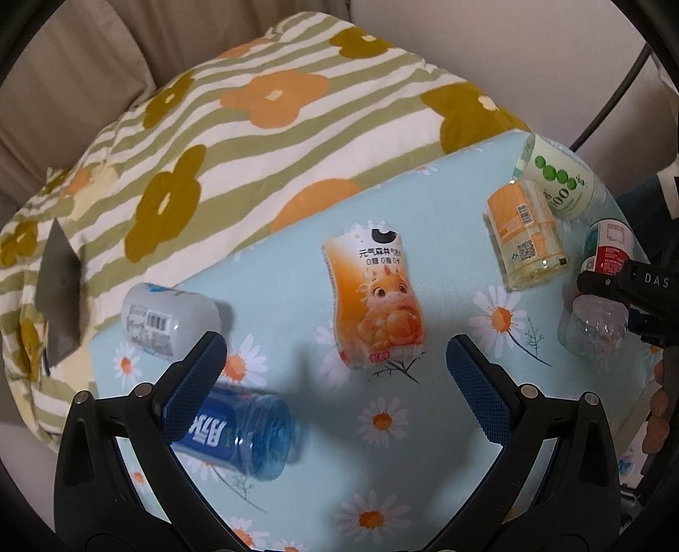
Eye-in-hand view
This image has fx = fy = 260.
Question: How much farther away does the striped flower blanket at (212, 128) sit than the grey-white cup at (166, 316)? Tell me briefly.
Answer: Around 37 cm, I think.

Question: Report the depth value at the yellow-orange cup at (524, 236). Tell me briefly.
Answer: 16 cm from the camera.

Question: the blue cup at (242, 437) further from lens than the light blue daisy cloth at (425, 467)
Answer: no

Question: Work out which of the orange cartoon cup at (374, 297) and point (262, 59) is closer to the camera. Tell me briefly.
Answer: The orange cartoon cup at (374, 297) is closest.

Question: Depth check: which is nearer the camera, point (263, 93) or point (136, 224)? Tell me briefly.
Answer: Closer: point (136, 224)

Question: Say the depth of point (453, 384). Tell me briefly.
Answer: Somewhere near 17 cm.

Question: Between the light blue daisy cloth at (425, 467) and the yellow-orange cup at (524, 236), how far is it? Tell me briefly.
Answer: The distance is about 20 cm.

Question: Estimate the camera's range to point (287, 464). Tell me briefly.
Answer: It's 16 cm away.

